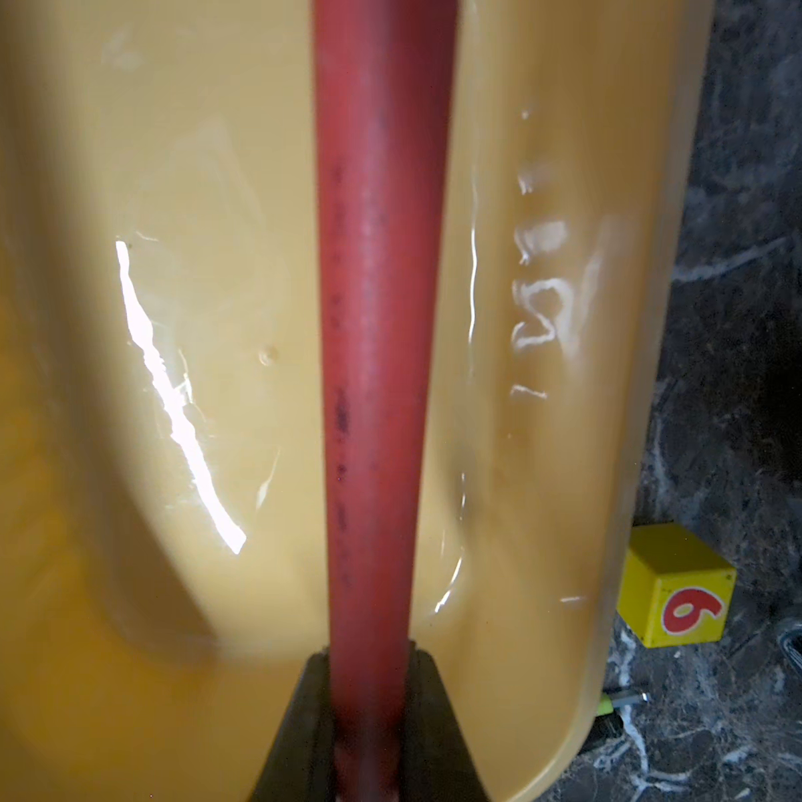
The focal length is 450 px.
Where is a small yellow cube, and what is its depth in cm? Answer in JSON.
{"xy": [673, 582], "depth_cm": 14.9}
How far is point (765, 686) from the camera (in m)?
0.20
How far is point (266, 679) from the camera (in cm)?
17.3
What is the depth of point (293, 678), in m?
0.17
